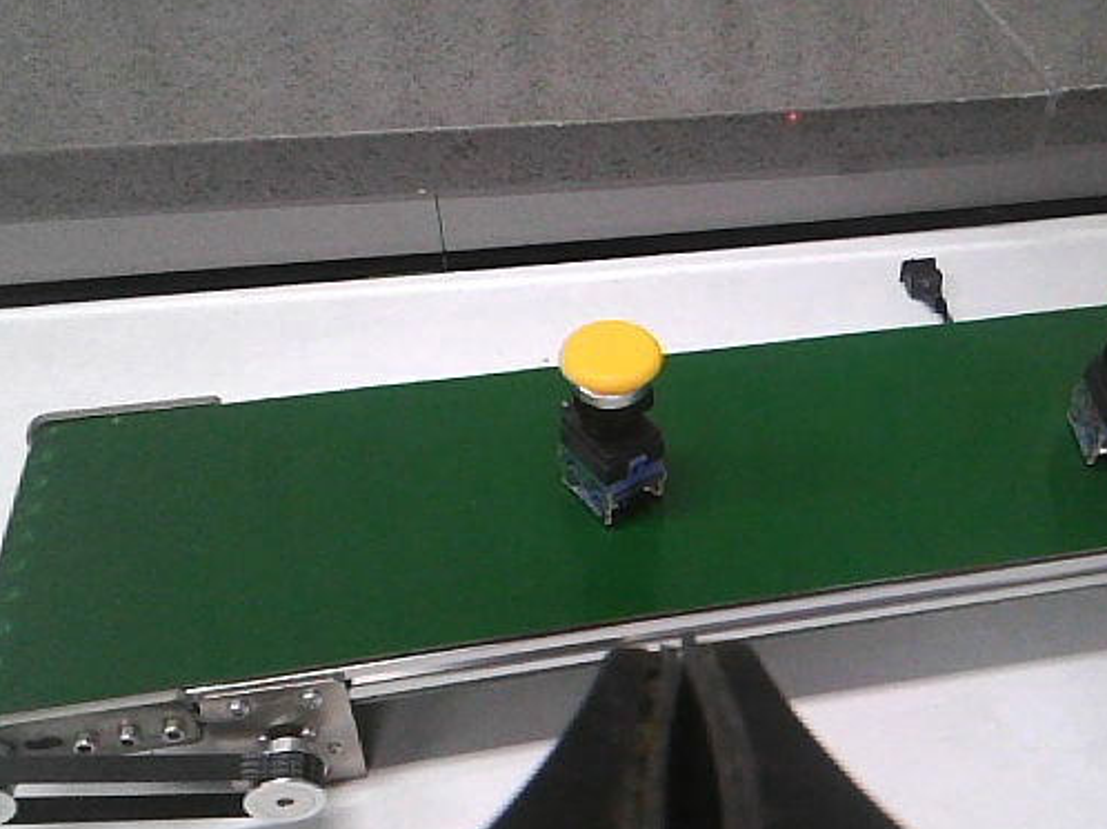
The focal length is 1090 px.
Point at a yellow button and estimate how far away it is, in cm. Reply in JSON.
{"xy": [614, 358], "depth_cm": 38.3}
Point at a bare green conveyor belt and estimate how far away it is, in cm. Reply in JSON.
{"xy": [190, 547], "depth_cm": 41.8}
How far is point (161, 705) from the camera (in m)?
0.368
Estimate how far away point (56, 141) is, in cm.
56.7
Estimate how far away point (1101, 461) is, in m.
0.458
